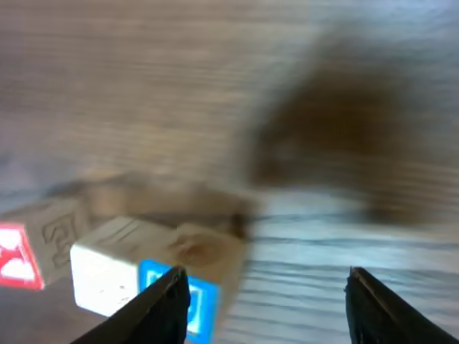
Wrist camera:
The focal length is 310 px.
The side-to-side move that centers the gripper on the whitish block near (27, 238) is 9.6 cm to the left.
For the fingertips to be even with the whitish block near (27, 238), the arm must advance 2.9 cm.
